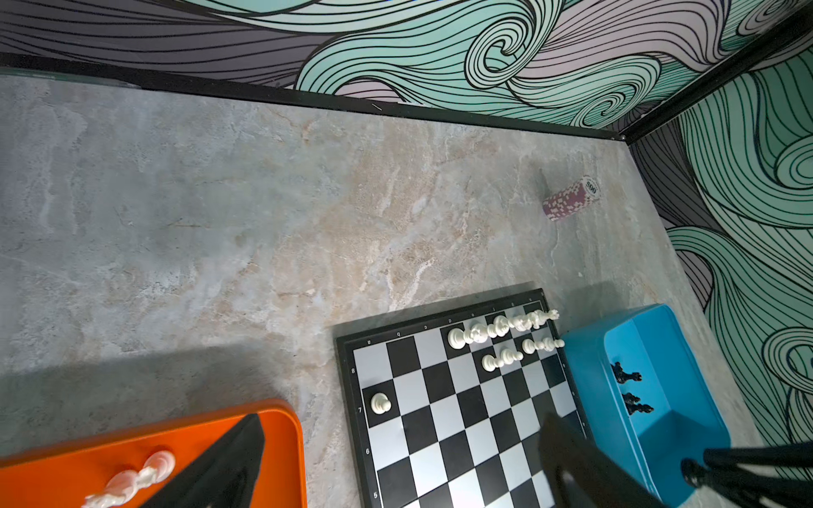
Query: Would rotating the camera to the right push the orange tray at pixel (x=69, y=480) further from the centre of view?
Result: Yes
Query: Which half of the photo, left or right, would you crop off to get rid of the part of the orange tray at pixel (x=69, y=480)?
Result: Left
